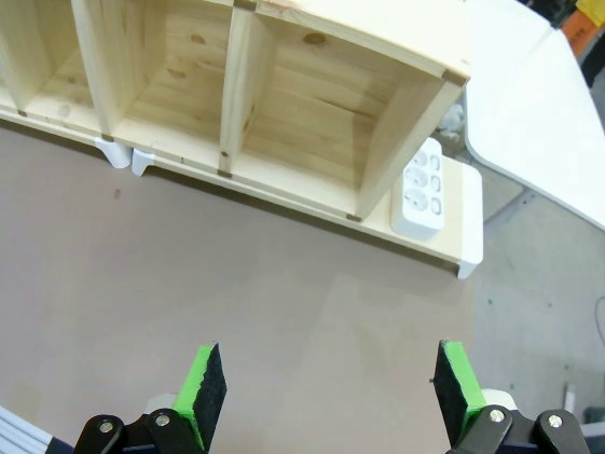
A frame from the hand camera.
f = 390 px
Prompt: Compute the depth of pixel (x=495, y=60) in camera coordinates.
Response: Roughly 1.005 m.

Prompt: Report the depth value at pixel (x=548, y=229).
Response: Roughly 1.962 m.

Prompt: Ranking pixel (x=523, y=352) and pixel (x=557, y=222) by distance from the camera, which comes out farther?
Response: Pixel (x=557, y=222).

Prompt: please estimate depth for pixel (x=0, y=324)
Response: Roughly 0.415 m.

